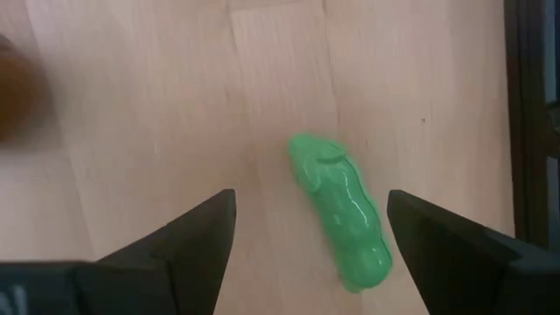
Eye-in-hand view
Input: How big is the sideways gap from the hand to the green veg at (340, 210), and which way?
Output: Probably 1.7 centimeters right.
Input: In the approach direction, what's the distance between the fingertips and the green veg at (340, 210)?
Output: Looks like 1.6 centimeters.
